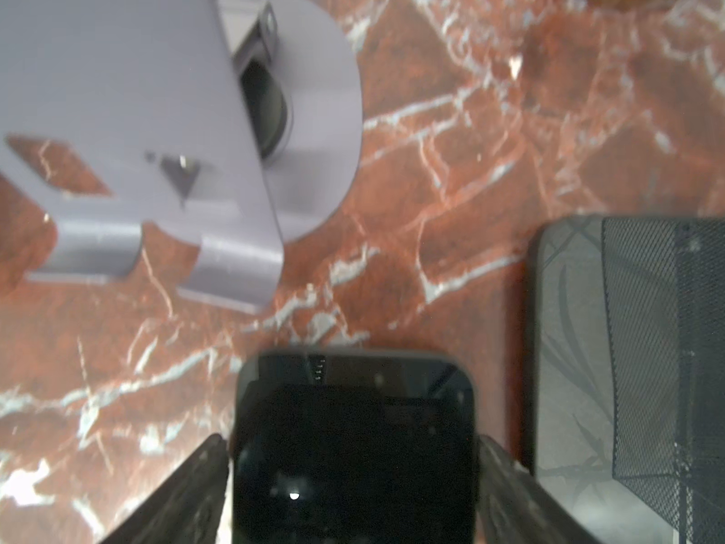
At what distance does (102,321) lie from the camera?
0.324ft

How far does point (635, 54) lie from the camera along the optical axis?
10.6 cm

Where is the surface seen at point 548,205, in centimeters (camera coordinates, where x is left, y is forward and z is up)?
(-6.0, 10.3, 2.0)

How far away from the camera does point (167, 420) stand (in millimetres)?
98

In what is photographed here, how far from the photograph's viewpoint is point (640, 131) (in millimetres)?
105

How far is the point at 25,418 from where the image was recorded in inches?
3.80

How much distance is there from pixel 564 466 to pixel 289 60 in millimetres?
147

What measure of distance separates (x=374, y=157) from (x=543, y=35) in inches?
2.65

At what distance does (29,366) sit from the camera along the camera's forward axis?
0.320 feet

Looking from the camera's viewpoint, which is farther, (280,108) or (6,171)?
(280,108)

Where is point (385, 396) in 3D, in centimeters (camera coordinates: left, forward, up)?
(-0.6, 8.9, -3.4)

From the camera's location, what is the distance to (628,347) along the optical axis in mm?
94

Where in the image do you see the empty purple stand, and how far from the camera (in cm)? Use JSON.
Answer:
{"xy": [133, 94], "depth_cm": 4.3}

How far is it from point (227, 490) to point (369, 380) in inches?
2.10

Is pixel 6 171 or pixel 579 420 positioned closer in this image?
pixel 6 171

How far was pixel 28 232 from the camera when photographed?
0.327ft

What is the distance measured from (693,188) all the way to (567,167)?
0.130ft
